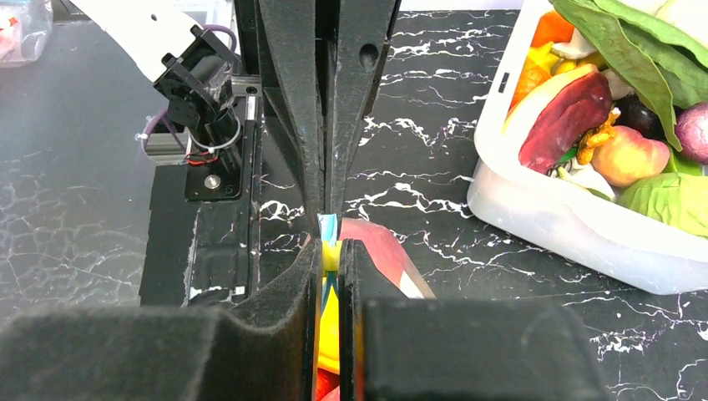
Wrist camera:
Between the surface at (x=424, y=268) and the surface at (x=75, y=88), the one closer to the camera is the surface at (x=424, y=268).
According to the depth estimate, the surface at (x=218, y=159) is 47.2 cm from the camera.
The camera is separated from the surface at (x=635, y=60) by 41.7 cm.
